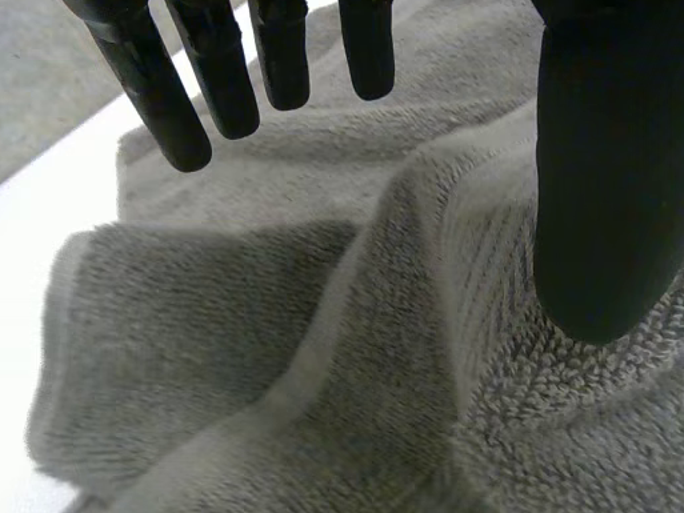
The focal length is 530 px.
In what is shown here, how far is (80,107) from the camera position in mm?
599

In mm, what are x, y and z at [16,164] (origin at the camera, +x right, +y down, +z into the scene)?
(-347, -99, 574)

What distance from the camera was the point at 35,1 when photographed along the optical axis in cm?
54.6

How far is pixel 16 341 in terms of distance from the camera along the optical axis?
0.36 metres

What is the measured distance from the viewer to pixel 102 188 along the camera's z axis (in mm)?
475

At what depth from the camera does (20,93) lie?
1.839 feet

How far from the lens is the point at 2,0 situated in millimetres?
529

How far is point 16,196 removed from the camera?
531 millimetres

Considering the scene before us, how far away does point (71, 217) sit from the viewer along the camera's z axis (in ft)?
1.50

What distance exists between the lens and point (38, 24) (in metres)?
0.55
